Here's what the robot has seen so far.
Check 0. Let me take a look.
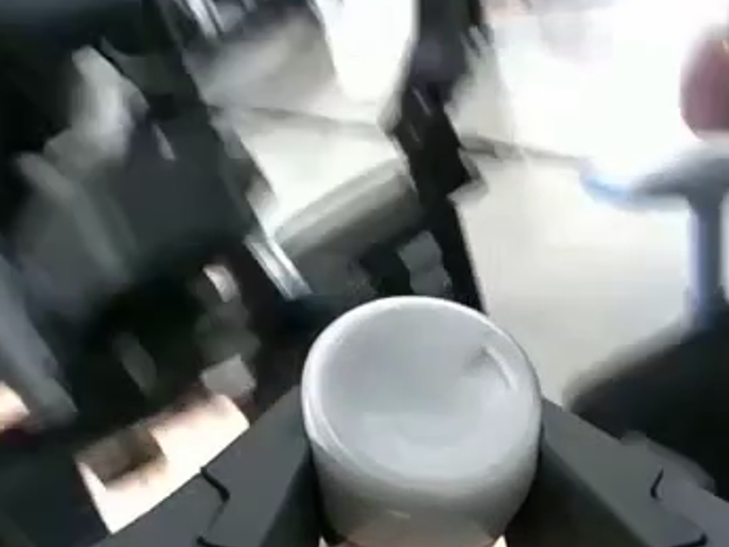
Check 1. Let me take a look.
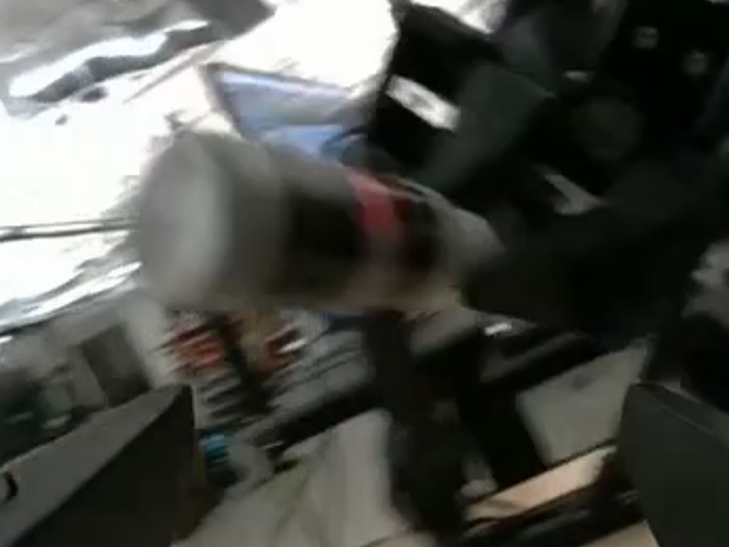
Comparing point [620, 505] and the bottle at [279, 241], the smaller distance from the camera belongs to the bottle at [279, 241].
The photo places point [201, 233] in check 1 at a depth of 116 mm.
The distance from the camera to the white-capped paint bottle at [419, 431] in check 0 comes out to 83 mm.
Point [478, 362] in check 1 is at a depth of 1146 mm.
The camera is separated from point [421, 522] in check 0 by 81 mm.
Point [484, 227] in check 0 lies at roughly 2434 mm from the camera.
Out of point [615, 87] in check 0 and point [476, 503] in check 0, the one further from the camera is point [615, 87] in check 0.
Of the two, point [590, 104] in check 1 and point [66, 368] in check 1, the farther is point [66, 368] in check 1.
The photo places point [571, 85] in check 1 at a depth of 244 mm.
